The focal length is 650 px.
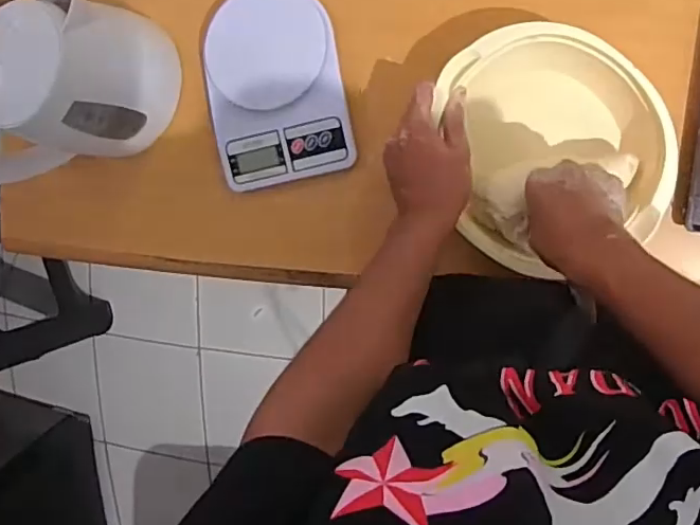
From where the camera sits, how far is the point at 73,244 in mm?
710

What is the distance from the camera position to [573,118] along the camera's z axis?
61.6 centimetres

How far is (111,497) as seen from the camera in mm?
1545

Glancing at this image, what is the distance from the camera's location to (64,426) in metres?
1.576

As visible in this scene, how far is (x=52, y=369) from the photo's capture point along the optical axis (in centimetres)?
158.3

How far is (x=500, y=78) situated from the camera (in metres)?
0.623

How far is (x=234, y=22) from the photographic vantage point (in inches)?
24.49

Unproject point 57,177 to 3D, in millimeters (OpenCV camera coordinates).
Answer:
(-344, -85, 696)

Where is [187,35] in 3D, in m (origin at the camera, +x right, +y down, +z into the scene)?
(-0.181, -0.229, 0.648)

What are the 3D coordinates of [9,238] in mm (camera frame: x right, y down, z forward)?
(-416, -16, 711)

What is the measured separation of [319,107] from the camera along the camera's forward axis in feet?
2.057

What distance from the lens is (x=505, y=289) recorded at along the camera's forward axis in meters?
0.523
